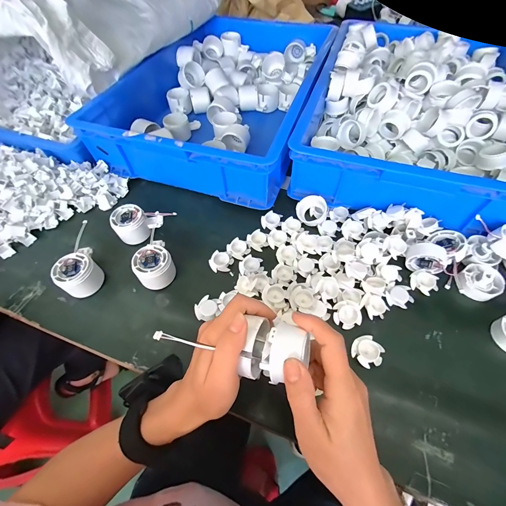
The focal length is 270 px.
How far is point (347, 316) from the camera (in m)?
0.383
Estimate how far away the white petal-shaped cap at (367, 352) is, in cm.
36.9
